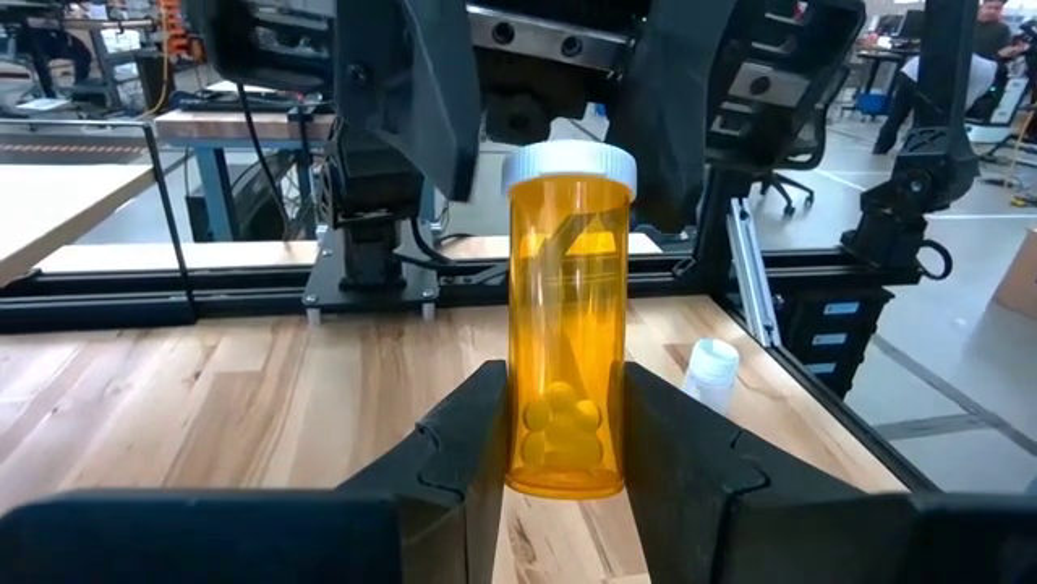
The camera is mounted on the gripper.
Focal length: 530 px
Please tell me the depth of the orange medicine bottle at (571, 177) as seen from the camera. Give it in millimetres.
roughly 94 mm
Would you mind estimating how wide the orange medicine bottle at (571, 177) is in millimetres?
roughly 21 mm
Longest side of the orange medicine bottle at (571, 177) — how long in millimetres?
roughly 63 mm
